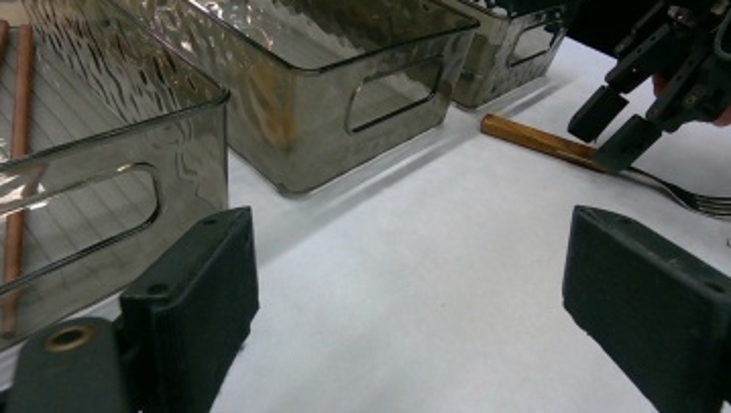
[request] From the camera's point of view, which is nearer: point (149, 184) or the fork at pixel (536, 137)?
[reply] point (149, 184)
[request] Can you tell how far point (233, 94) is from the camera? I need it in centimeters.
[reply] 23.4 centimeters
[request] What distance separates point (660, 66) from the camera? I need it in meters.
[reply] 0.291 meters
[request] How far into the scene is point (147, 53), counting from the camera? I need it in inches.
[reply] 8.0 inches
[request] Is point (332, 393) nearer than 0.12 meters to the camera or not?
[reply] nope
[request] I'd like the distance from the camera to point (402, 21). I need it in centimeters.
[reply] 32.2 centimeters
